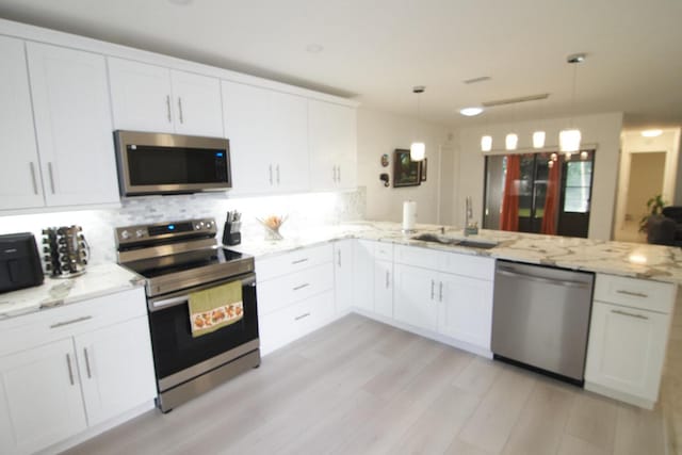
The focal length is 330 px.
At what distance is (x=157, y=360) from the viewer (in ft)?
6.75

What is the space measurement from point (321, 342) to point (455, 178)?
15.9 feet

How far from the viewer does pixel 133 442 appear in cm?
189

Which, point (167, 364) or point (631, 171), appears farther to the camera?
point (631, 171)

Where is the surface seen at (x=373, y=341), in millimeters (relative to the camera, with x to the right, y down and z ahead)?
(299, 1049, 2994)

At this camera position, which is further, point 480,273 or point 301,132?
point 301,132

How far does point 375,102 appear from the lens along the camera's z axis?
162 inches

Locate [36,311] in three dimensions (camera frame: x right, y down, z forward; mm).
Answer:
(-1525, 422, 1632)

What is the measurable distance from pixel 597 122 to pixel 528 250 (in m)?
4.00

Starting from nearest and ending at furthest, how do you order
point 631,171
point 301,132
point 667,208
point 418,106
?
point 301,132
point 418,106
point 667,208
point 631,171

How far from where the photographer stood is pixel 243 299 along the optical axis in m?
2.46

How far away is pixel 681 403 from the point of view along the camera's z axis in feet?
6.97

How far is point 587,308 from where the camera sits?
2.16m

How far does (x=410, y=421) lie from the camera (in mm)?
2023

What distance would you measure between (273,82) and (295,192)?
1.01 m

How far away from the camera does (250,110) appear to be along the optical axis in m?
2.79

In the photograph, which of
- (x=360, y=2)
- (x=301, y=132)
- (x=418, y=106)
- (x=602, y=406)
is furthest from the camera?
(x=418, y=106)

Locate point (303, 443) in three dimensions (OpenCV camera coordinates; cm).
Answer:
(-22, 124, 187)

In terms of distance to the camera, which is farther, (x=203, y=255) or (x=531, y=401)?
(x=203, y=255)

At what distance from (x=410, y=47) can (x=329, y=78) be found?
37.8 inches

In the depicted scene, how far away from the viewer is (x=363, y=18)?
1909 mm

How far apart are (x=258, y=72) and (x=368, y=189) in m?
2.12

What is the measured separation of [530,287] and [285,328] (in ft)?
6.51
